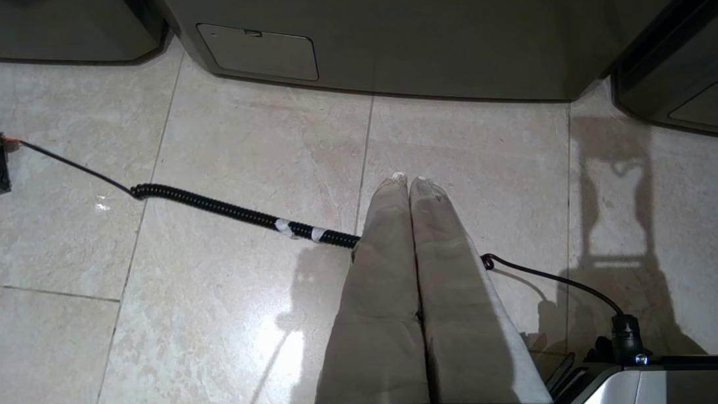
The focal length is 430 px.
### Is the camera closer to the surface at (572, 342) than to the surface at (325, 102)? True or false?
true

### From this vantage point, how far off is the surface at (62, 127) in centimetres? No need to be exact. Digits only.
71

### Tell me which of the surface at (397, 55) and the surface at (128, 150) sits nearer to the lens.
surface at (397, 55)

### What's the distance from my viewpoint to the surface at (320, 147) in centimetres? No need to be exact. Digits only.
70

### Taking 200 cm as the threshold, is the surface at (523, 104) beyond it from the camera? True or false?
false

